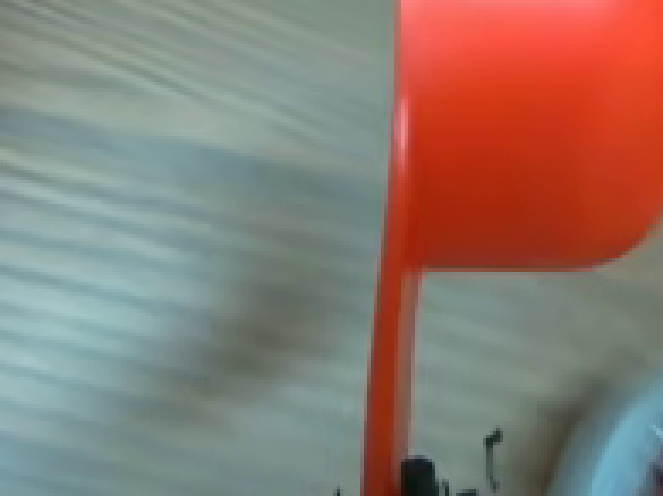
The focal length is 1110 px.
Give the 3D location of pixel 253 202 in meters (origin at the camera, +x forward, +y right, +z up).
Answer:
(0.311, -0.021, 0.013)

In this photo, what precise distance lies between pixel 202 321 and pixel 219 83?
67 mm

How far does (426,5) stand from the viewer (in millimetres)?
98

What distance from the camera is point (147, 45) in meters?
0.313

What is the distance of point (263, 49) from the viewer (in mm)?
317

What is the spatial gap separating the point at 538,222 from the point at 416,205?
1.2 centimetres

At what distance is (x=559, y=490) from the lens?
30.9cm

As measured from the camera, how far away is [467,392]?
0.313 m

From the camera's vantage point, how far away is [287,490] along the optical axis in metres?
0.304

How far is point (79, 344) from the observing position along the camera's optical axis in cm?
30.1

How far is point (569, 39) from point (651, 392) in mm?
165

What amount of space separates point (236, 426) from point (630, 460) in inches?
4.34

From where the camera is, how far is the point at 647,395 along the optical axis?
0.245 m

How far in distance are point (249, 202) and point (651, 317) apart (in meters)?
0.122

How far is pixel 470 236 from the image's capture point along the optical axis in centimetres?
10.7

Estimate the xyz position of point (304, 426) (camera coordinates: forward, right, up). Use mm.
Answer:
(306, -7, -48)

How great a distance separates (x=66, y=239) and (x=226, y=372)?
0.183 feet

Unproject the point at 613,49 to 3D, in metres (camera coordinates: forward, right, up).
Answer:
(0.097, 0.026, 0.018)
